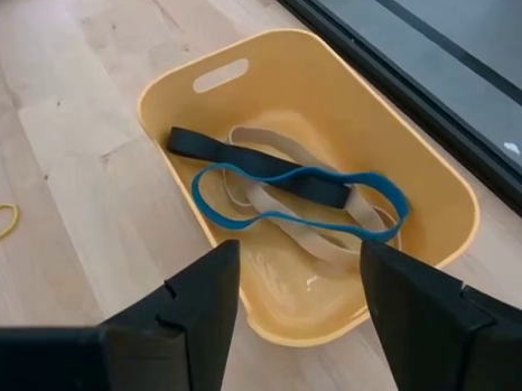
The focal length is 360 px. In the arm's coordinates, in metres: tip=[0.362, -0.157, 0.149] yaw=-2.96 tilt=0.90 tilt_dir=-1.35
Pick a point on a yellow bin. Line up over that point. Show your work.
Yellow bin: pixel (296, 93)
Spot straight below the gripper: (293, 332)
Error right in the image: about 0.009 m
Error up in the image: about 0.188 m
Image right, in the arm's axes = (cos(yaw), sin(yaw)) = (cos(-2.96), sin(-2.96)) = (-0.984, -0.181)
Image up, in the arm's axes = (-sin(yaw), cos(yaw)) = (0.181, -0.984)
Move = error right * image right + error up * image up = 0.009 * (-0.984, -0.181) + 0.188 * (0.181, -0.984) = (0.025, -0.187) m
New position = tip + move = (0.362, -0.157) + (0.025, -0.187) = (0.387, -0.344) m
Distance to move = sqrt(0.025^2 + (-0.187)^2) = 0.189 m
Lined up to begin with (within 0.02 m)? 0.189 >= 0.02, so no
